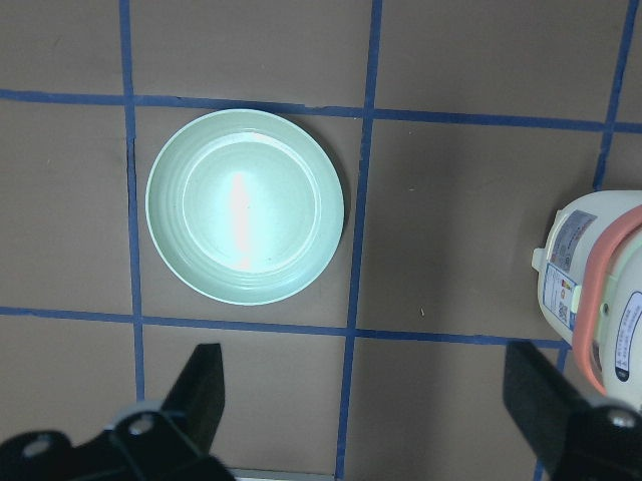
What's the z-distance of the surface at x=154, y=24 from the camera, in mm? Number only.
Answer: 460
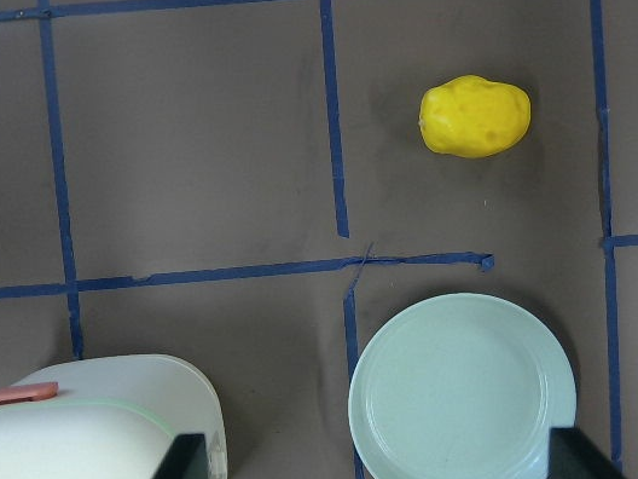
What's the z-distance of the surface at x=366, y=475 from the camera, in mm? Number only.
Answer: 513
